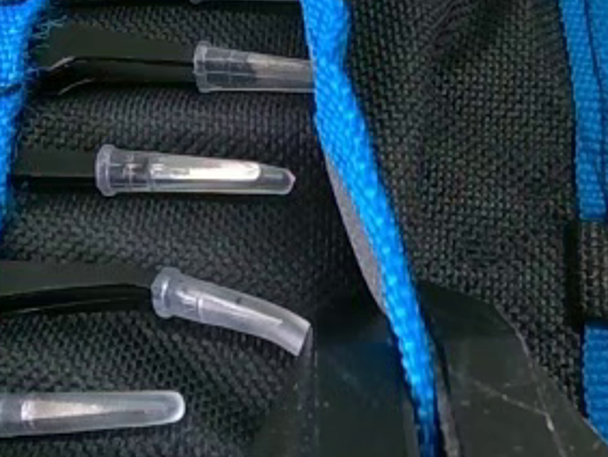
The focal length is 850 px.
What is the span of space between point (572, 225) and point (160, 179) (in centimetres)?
5.1

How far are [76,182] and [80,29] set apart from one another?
2.4cm

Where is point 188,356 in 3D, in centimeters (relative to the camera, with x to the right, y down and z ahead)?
(-1.3, 1.5, 9.9)

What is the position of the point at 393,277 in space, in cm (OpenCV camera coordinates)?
(0.9, 0.5, 8.4)

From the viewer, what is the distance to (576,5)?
0.383 ft

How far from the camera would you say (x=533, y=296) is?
0.318 feet

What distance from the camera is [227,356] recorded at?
9.9 cm

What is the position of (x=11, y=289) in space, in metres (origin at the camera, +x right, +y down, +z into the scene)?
(-0.034, 0.007, 0.100)

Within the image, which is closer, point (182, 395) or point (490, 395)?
point (490, 395)

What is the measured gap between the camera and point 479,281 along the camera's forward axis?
97 mm

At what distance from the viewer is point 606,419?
0.090m

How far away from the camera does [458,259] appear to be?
98 mm

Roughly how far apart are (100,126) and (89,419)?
3.9 cm

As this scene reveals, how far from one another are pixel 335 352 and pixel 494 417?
1.7cm

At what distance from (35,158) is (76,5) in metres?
0.026

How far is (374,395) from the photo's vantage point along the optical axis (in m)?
0.069

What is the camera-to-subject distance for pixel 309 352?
0.079 metres

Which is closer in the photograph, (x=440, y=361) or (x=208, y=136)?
(x=440, y=361)

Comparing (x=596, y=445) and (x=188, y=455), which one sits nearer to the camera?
(x=596, y=445)

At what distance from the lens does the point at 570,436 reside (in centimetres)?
6.5
